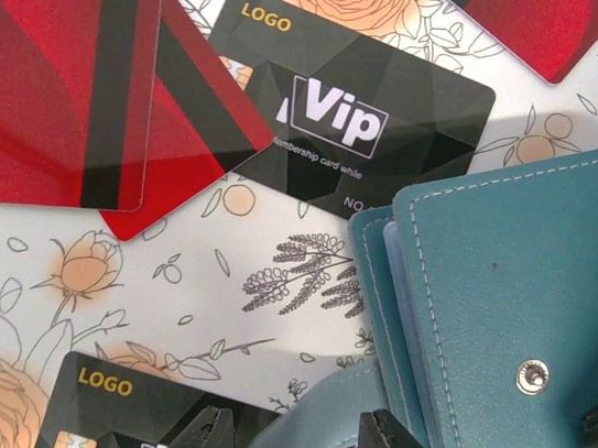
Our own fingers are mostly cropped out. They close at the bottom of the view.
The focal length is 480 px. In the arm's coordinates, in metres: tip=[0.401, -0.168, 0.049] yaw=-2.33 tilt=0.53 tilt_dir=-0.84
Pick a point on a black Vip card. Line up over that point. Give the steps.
Black Vip card: pixel (376, 118)
Going straight down, the gripper lands at: (292, 398)
Error right in the image: about 0.025 m
Error up in the image: about 0.081 m
Image right, in the arm's axes = (cos(yaw), sin(yaw)) = (cos(-2.33), sin(-2.33)) = (-0.688, -0.725)
Image up, in the arm's axes = (-sin(yaw), cos(yaw)) = (0.725, -0.688)
Move = error right * image right + error up * image up = 0.025 * (-0.688, -0.725) + 0.081 * (0.725, -0.688) = (0.042, -0.074) m
Goal = tip + move = (0.401, -0.168) + (0.042, -0.074) = (0.443, -0.242) m
Length of the move = sqrt(0.042^2 + (-0.074)^2) = 0.085 m
Lined up already (within 0.02 m)? 0.085 >= 0.02, so no
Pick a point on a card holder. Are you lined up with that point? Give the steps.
Card holder: pixel (512, 255)
Going straight down, the gripper lands at: (292, 398)
Error right in the image: about 0.053 m
Error up in the image: about 0.038 m
Image right, in the arm's axes = (cos(yaw), sin(yaw)) = (cos(-2.33), sin(-2.33)) = (-0.688, -0.725)
Image up, in the arm's axes = (-sin(yaw), cos(yaw)) = (0.725, -0.688)
Move = error right * image right + error up * image up = 0.053 * (-0.688, -0.725) + 0.038 * (0.725, -0.688) = (-0.009, -0.065) m
Goal = tip + move = (0.401, -0.168) + (-0.009, -0.065) = (0.392, -0.233) m
Length of the move = sqrt((-0.009)^2 + (-0.065)^2) = 0.066 m
Lined up (within 0.02 m)? 0.066 >= 0.02, so no
